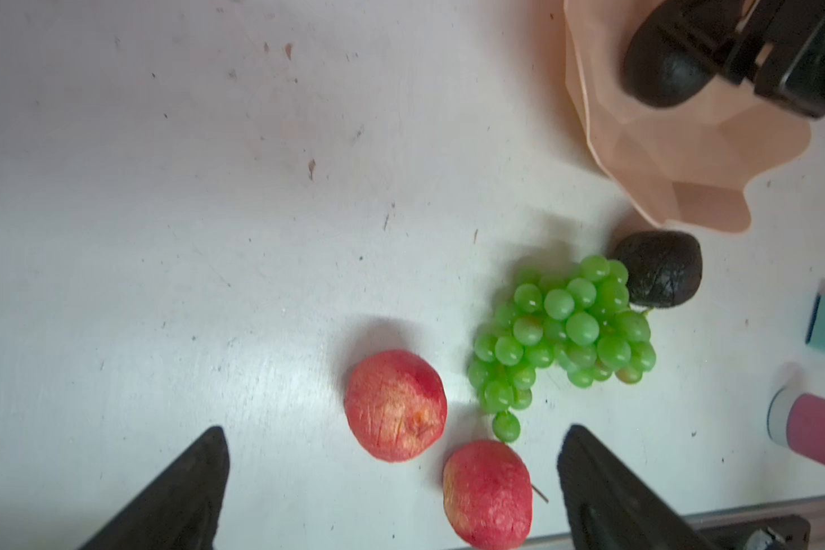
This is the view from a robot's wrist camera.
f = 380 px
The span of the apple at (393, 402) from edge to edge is 5.6 centimetres.
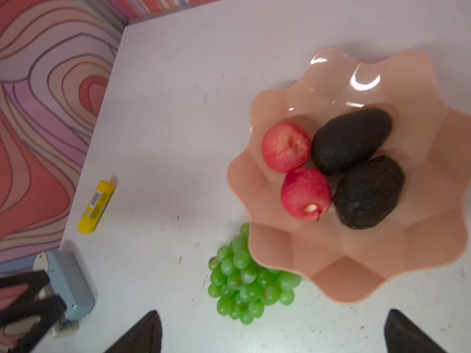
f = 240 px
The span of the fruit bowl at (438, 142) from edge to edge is 22.8 centimetres.
